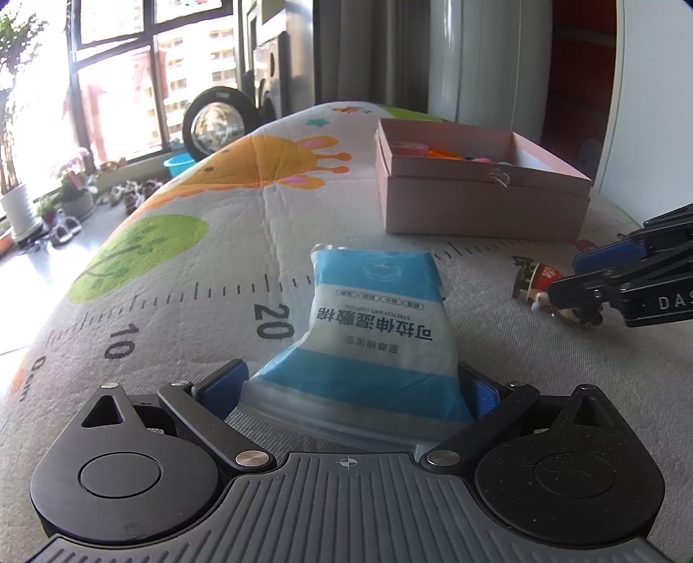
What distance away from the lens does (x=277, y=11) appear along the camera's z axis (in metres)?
1.15

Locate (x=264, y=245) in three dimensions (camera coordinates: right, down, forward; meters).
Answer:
(-0.069, -0.033, 0.261)

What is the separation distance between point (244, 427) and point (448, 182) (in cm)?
22.2

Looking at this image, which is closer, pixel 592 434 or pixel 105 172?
pixel 592 434

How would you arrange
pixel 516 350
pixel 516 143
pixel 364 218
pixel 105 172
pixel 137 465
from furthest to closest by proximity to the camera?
1. pixel 105 172
2. pixel 516 143
3. pixel 364 218
4. pixel 516 350
5. pixel 137 465

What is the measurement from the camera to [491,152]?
392mm

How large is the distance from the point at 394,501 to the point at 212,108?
6.122ft

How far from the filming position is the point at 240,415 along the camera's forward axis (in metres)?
0.14

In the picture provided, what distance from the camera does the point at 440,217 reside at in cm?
26.1

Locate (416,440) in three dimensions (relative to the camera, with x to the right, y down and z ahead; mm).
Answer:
(25, 57, 109)

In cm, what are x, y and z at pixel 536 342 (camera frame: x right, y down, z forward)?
(11.6, 3.5, 17.4)

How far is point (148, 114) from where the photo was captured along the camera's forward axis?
1872mm

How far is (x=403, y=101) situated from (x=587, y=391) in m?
0.91

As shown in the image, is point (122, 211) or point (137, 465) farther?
point (122, 211)

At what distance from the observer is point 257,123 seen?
4.934 ft

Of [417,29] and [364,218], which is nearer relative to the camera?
[364,218]

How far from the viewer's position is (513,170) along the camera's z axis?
22.9 centimetres

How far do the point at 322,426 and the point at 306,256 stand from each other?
0.508ft

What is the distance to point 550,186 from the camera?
23.4 centimetres

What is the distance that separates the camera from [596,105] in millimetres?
628

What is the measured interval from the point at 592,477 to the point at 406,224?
9.53 inches

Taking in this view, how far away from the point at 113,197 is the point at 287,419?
8.009ft

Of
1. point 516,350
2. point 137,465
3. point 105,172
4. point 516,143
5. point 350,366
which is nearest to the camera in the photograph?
point 137,465
